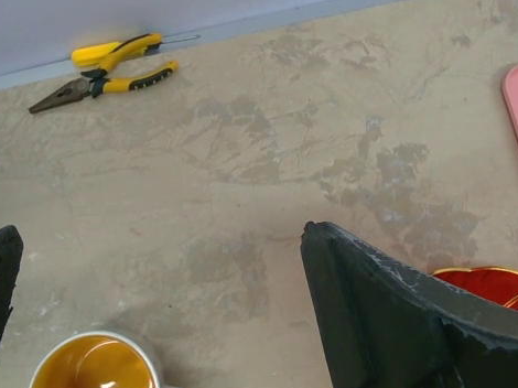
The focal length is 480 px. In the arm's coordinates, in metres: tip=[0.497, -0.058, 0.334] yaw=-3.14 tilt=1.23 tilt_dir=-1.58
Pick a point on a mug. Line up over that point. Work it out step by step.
Mug: at (98, 374)
Spot straight below the gripper: (176, 311)
Offset right in the picture ~ -0.066 m
Offset up in the picture ~ -0.053 m
Picture right, in the arm's axes = (cos(yaw), sin(yaw)) = (cos(-3.14), sin(-3.14)) = (-1.000, -0.002)
Picture up, in the arm's axes = (-sin(yaw), cos(yaw)) = (0.002, -1.000)
Move = offset right * picture right + offset up * picture up = -0.066 * (-1.000, -0.002) + (-0.053) * (0.002, -1.000) = (0.066, 0.053) m
New position = tip + move = (0.497, -0.058) + (0.066, 0.053) = (0.563, -0.005) m
Distance to move = sqrt(0.066**2 + 0.053**2) = 0.085 m
Lined up already (within 0.02 m)? 0.085 >= 0.02, so no
